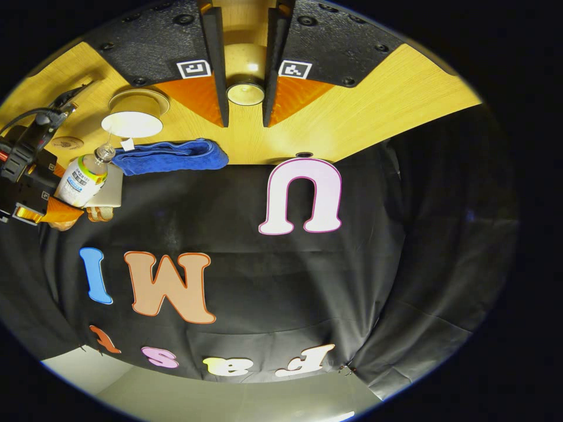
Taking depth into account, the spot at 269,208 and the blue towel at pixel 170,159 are 0.349 m apart.
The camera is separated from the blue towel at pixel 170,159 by 0.403 m.
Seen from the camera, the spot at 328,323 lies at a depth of 0.650 m.
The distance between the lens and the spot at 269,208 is 0.613 m.
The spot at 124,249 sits 0.498 m from the camera.
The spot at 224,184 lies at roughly 0.614 m from the camera.
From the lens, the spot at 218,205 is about 0.604 m away.
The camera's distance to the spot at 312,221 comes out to 0.625 m.
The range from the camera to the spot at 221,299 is 0.568 m.
